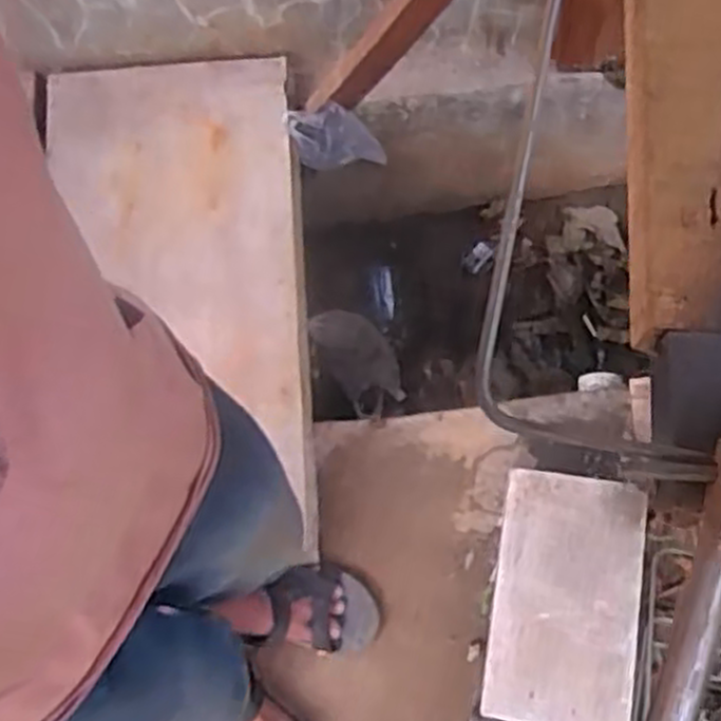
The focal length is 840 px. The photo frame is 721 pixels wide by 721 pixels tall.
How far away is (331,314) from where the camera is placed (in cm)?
191.4

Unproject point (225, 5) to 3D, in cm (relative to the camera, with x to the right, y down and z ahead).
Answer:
(-20.7, -54.6, 126.7)

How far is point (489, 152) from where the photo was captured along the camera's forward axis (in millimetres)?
1641

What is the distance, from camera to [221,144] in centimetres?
139.3

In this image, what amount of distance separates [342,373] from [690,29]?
145.4 centimetres

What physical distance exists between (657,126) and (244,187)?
1.01m

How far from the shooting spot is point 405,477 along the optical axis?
1302 millimetres

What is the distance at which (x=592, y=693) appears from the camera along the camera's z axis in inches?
44.64

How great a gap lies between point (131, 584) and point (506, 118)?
116.9 centimetres

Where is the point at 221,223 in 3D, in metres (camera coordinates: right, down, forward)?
(-0.226, -0.229, 1.397)

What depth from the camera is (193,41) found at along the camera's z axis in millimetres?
1358

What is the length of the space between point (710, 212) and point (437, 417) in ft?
2.98

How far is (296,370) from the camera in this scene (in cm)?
127.4

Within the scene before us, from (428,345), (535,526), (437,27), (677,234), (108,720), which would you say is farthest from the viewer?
(428,345)

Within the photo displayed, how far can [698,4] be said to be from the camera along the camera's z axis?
1.512 feet

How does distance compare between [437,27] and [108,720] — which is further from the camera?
[437,27]

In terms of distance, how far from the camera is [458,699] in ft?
4.03

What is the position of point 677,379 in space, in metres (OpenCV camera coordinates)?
(0.164, 0.010, 0.421)

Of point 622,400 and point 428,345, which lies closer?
point 622,400

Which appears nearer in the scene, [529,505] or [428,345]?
[529,505]

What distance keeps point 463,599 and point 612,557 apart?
23.9cm

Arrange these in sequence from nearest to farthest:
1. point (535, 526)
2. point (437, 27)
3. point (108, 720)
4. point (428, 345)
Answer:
point (108, 720) → point (535, 526) → point (437, 27) → point (428, 345)

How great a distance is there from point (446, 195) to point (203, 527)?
51.05 inches
